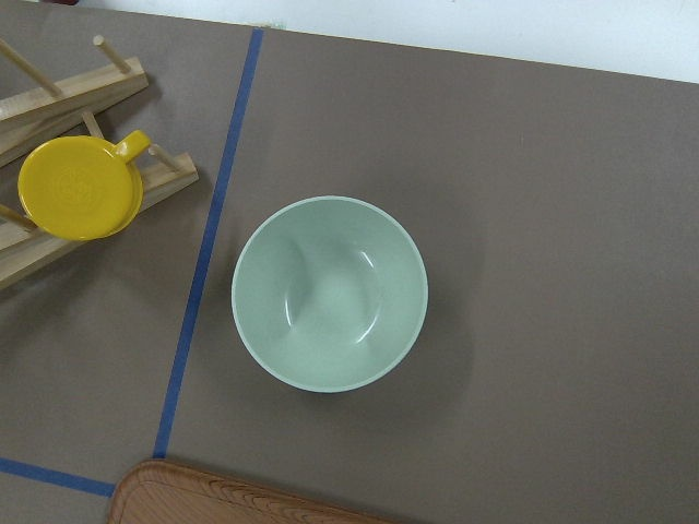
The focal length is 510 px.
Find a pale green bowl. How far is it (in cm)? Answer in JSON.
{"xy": [331, 277], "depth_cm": 39.4}
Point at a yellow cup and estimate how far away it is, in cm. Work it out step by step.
Pixel: (79, 185)
Edges: (81, 136), (90, 238)
Span in pixels = √((90 - 81)² + (238 - 136)²) = 102 px
Actual span ≈ 6.5 cm
Distance = focal length · actual span / span in pixels = 510 · 6.5 / 102 = 32.5 cm
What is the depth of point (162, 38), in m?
0.45
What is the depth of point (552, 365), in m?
0.38
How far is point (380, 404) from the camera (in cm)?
38.3
